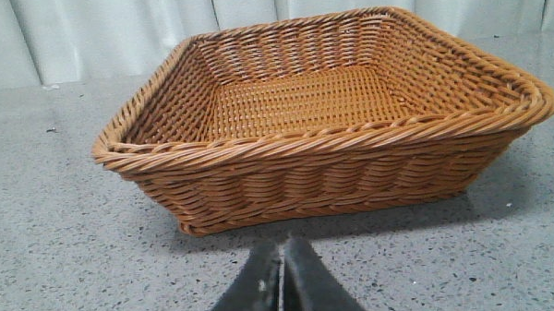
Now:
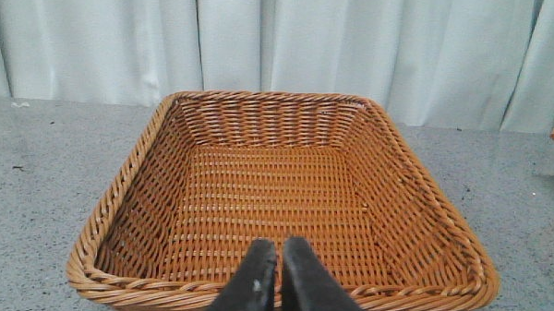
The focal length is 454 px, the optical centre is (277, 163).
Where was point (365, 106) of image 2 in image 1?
[388, 13]
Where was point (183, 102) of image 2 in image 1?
[200, 44]
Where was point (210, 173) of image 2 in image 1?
[236, 102]
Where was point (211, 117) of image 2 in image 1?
[231, 56]
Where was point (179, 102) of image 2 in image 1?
[197, 45]
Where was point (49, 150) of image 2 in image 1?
[80, 115]
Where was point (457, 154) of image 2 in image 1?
[498, 55]
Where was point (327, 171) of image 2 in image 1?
[357, 83]
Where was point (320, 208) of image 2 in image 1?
[354, 110]
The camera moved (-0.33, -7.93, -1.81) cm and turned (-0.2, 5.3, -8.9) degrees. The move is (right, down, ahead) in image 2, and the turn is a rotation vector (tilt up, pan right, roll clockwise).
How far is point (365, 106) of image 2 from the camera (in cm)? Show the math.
Match in image 1: (388, 13)
Lens distortion: small
With the camera's turn undone = (388, 13) rotated by (0.2, -5.3, 8.9) degrees = (366, 30)
Disparity in y = 30 - 106 = -76 px
Pixels from centre = 30 - 163 = -133 px
Depth = (focal length × move down - pixels from centre × move ahead) / disparity = (454 × (-7.93) - (-133) × (-1.81)) / (-76) = (-3600.22 - 240.73) / (-76) = -3840.95 / (-76) = 50.5 cm
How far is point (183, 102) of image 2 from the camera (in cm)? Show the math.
Match in image 1: (200, 44)
Lens distortion: small
With the camera's turn undone = (200, 44) rotated by (0.2, -5.3, 8.9) degrees = (176, 26)
Disparity in y = 26 - 102 = -76 px
Pixels from centre = 26 - 163 = -137 px
Depth = (focal length × move down - pixels from centre × move ahead) / disparity = (454 × (-7.93) - (-137) × (-1.81)) / (-76) = (-3600.22 - 247.97) / (-76) = -3848.19 / (-76) = 50.6 cm
